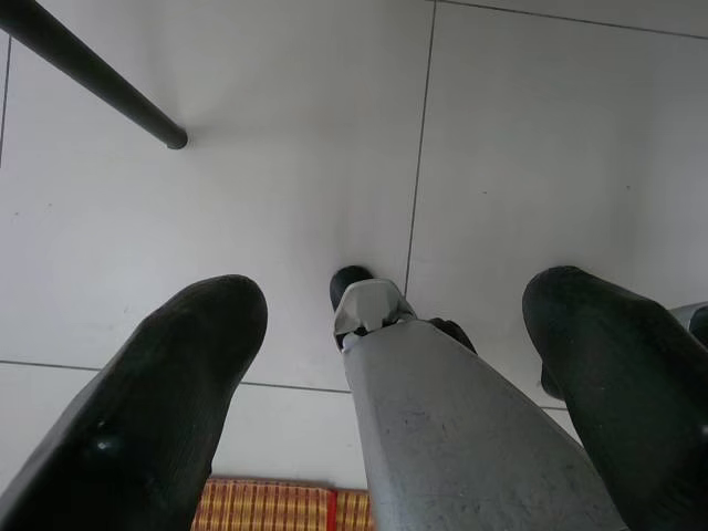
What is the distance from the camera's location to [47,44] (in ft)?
0.986

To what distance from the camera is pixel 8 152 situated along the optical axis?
0.594m

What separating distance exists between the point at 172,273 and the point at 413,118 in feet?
1.297

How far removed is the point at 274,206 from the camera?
619mm

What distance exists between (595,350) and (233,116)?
0.610 metres

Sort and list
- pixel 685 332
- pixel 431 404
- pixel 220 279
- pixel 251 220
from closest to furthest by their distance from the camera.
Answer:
pixel 685 332
pixel 220 279
pixel 431 404
pixel 251 220

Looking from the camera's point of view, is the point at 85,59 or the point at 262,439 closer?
the point at 85,59

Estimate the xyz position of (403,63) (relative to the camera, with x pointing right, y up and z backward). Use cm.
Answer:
(6.1, 28.0, -62.0)

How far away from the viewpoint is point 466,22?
24.60 inches

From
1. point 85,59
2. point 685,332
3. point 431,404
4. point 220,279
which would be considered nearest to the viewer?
point 685,332

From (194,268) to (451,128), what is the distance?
0.407 meters

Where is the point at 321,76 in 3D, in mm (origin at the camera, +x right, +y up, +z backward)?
(-52, 259, -613)

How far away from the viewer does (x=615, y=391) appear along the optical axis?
0.235 ft

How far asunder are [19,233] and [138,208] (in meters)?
0.164

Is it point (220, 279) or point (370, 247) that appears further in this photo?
point (370, 247)

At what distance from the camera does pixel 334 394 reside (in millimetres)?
633

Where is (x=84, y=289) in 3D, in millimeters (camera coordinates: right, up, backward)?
(-375, -31, -612)

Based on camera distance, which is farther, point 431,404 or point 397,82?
point 397,82

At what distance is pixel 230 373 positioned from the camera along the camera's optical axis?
86 millimetres

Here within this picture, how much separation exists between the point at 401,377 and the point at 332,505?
52.8 centimetres

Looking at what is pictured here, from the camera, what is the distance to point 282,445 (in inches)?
24.73

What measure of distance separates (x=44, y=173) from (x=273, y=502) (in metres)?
0.544

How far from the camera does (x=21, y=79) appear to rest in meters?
0.590
